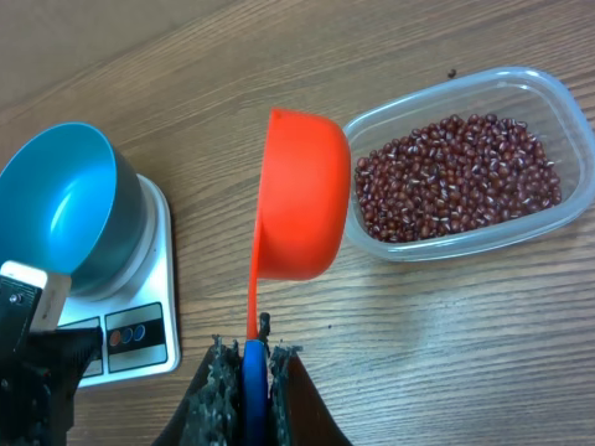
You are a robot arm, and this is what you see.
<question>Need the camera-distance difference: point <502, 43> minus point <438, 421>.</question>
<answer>The gap is 81 mm.</answer>
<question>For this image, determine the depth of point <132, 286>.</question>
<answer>Depth: 382 mm.</answer>
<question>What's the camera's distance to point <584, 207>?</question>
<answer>Estimated at 246 mm.</answer>
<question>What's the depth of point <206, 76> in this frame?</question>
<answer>Somewhere near 480 mm.</answer>
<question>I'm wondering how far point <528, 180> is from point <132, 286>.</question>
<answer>Around 347 mm.</answer>
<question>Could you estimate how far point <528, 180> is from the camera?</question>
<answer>Maybe 291 mm.</answer>
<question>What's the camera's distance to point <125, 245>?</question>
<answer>Somewhere near 352 mm.</answer>
